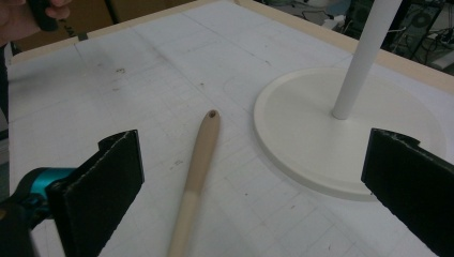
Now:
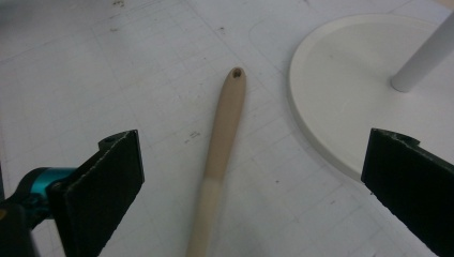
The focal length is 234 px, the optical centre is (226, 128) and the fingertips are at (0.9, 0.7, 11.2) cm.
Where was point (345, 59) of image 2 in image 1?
[297, 100]
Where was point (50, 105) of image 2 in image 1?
[58, 147]
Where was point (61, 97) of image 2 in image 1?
[68, 141]
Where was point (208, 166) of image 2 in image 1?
[188, 182]
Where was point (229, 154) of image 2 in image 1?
[205, 173]
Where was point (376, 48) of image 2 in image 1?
[320, 91]
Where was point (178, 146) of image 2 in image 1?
[164, 172]
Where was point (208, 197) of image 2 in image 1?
[188, 207]
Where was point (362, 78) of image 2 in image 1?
[310, 112]
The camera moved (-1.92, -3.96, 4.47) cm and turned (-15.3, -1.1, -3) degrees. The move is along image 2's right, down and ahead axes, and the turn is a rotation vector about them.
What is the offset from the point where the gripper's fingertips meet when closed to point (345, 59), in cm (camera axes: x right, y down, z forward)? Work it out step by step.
Match in image 1: (297, 100)
Lens distortion: small
With the camera's turn undone = (297, 100) rotated by (15.3, 1.1, 3) degrees = (310, 37)
Disparity in x = 310 - 345 = -35 px
Pixels from centre = 310 - 226 = 84 px
Depth = (focal length · move right - pixels from centre · move ahead) / disparity = (234 · (-1.92) - 84 · 4.47) / (-35) = (-449.28 - 375.48) / (-35) = -824.76 / (-35) = 23.6 cm
Right of the camera = (x - centre x) · depth / focal length = (345 - 226) · 23.6 / 234 = 12.0 cm
Down from the camera = (y - centre y) · depth / focal length = (59 - 128) · 23.6 / 234 = -7.0 cm
Offset = (right, down, depth) - fingertips = (12.0, -7.0, 23.6) - (0.9, 0.7, 11.2) = (11.1, -7.7, 12.4) cm
Would closing now pinch that exact spot? no
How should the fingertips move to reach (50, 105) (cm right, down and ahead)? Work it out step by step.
Match in image 1: (58, 147)
Lens distortion: small
With the camera's turn undone = (58, 147) rotated by (15.3, 1.1, 3) degrees = (62, 75)
Disparity in y = 75 - 105 = -30 px
Pixels from centre = 75 - 128 = -53 px
Depth = (focal length · move down - pixels from centre · move ahead) / disparity = (234 · (-3.96) - (-53) · 4.47) / (-30) = (-926.64 - (-236.91)) / (-30) = -689.73 / (-30) = 23.0 cm
Right of the camera ≈ -17.5 cm
Down from the camera ≈ -2.3 cm
Offset = (right, down, depth) - fingertips = (-17.5, -2.3, 23.0) - (0.9, 0.7, 11.2) = (-18.4, -3.0, 11.8) cm
Would closing now pinch that exact spot? no
